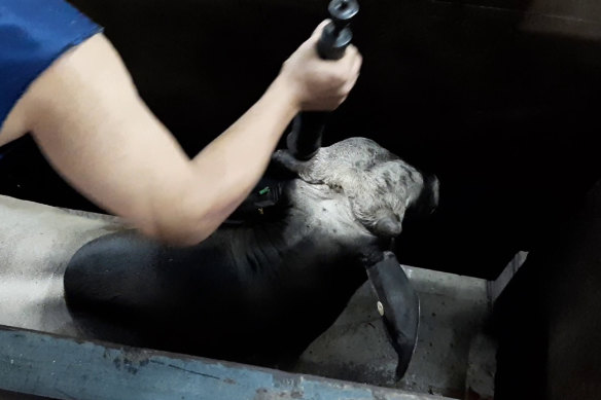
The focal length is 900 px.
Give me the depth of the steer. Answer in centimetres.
171

